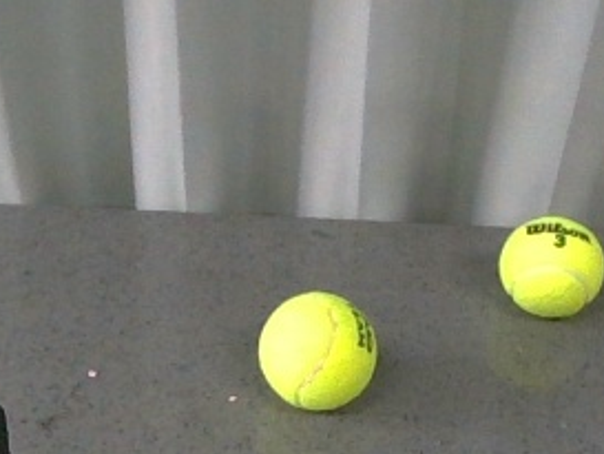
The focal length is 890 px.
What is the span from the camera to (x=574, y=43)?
2.089 feet

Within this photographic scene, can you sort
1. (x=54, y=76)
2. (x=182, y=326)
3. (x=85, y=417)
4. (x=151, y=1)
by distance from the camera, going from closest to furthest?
(x=85, y=417), (x=182, y=326), (x=151, y=1), (x=54, y=76)

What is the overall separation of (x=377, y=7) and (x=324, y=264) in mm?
187

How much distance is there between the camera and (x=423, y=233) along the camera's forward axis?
71.1cm

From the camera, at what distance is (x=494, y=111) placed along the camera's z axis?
683 millimetres

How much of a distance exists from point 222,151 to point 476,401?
29.3 centimetres

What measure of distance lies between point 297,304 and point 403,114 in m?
0.24

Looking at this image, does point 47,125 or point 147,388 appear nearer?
point 147,388

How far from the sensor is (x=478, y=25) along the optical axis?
2.150ft

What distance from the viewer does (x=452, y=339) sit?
0.58 metres

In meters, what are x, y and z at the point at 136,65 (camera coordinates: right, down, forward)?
(-0.124, -0.120, 0.662)

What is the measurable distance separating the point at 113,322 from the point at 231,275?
0.10 m

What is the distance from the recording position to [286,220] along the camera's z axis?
0.72 metres

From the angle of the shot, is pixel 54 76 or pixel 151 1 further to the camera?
pixel 54 76

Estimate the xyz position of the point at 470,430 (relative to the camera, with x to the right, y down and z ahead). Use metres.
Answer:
(0.096, 0.116, 0.503)

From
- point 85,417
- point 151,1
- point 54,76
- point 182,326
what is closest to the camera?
point 85,417

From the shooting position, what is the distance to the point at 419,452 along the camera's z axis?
0.48m

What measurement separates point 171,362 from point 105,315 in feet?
0.22

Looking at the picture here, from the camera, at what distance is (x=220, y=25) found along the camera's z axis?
645mm

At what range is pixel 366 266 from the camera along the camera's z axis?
65.8 cm

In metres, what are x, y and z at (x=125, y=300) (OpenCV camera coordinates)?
(-0.120, 0.050, 0.597)

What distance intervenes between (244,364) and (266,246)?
0.490 ft
